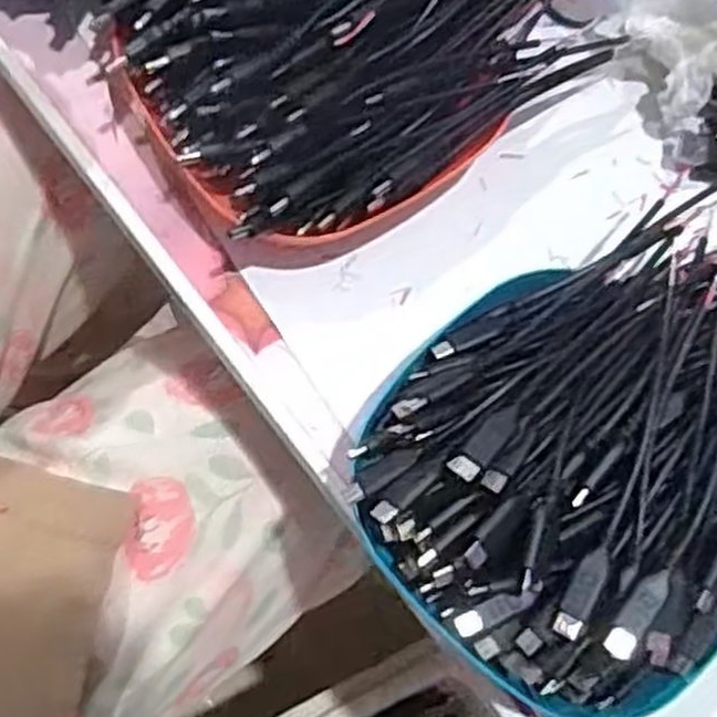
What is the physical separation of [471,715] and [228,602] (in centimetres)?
30.2

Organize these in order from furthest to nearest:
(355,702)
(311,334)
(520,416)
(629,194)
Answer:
(355,702), (629,194), (311,334), (520,416)

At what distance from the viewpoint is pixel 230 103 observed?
31.1 cm

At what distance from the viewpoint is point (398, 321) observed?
348mm

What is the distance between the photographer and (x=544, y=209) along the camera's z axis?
370 mm

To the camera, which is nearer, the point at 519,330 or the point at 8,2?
the point at 519,330

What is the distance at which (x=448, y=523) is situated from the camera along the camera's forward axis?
0.925ft

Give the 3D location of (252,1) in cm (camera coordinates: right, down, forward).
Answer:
(-3.7, -12.1, 29.7)

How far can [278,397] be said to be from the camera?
333mm

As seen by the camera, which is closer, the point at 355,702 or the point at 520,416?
the point at 520,416

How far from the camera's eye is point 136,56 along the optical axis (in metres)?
0.309

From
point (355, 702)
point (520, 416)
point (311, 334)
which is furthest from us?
point (355, 702)

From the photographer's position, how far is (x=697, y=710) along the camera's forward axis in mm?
325

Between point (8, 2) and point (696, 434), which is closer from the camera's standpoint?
point (696, 434)

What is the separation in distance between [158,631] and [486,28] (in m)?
0.284

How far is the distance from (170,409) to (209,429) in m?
0.025

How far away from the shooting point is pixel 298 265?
0.346m

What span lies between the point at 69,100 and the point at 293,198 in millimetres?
118

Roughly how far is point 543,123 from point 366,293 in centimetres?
10.9

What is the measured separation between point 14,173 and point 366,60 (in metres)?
0.190

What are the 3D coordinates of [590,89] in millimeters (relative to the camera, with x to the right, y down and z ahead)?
(97, -114, 390)

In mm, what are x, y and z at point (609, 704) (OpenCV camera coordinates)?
(81, 113, 291)

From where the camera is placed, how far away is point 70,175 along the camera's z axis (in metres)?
0.418
